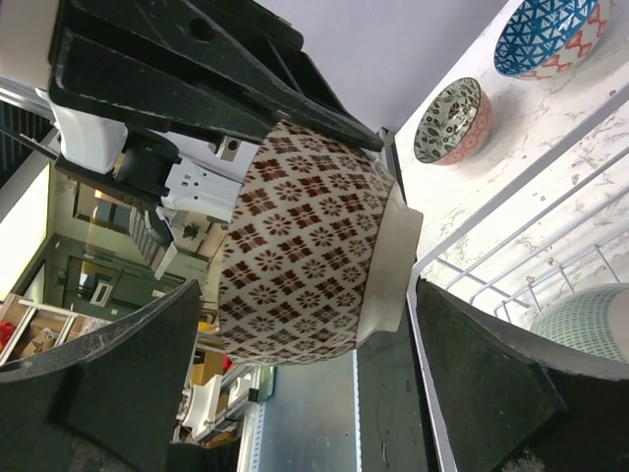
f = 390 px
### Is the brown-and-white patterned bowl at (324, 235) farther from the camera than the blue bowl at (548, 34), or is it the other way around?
the blue bowl

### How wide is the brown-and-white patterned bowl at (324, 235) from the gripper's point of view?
roughly 6.6 cm

